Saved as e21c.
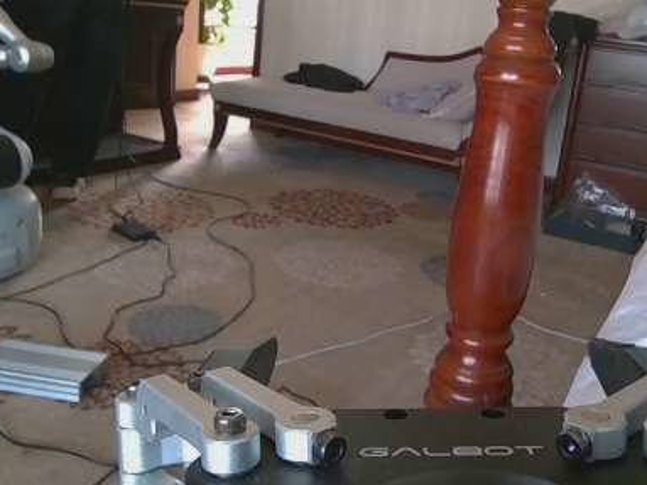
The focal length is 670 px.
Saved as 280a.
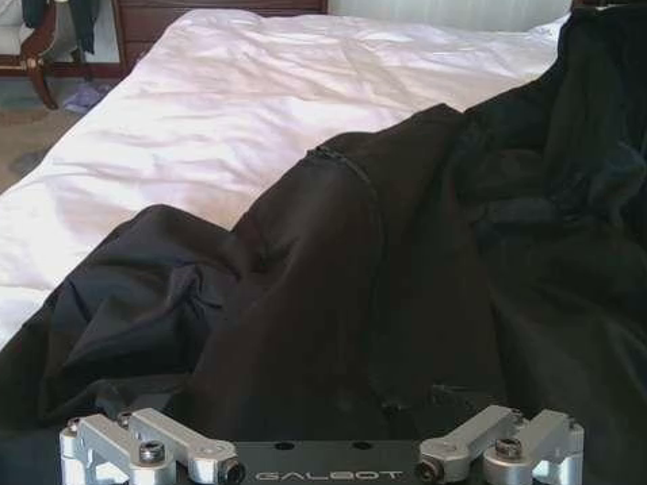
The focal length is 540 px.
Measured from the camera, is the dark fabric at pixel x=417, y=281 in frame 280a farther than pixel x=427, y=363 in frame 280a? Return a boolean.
True
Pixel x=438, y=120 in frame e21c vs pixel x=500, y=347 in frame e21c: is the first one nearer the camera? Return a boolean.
False
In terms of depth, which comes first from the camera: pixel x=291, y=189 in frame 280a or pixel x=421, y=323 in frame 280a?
Pixel x=421, y=323 in frame 280a.
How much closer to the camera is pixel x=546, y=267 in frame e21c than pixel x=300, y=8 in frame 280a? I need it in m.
0.40 m.
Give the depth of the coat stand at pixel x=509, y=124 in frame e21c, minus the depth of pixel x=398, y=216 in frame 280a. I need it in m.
0.29 m.
